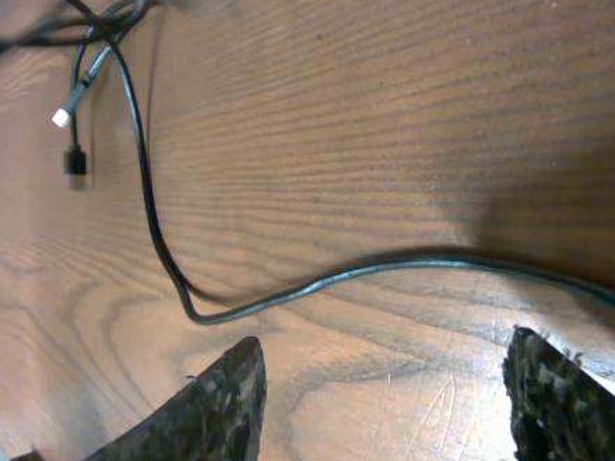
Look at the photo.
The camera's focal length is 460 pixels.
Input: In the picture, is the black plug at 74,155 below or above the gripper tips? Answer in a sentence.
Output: In the picture, the black plug at 74,155 is above the gripper tips.
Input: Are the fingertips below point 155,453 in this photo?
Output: No.
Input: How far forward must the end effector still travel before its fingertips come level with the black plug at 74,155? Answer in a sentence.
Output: Looking down the gripper's axis, the fingertips are behind the black plug at 74,155 by 27.2cm.
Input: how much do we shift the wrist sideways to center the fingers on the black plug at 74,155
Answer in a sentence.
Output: With respect to the gripper tips, the lateral displacement of the black plug at 74,155 is 24.2cm to the left.
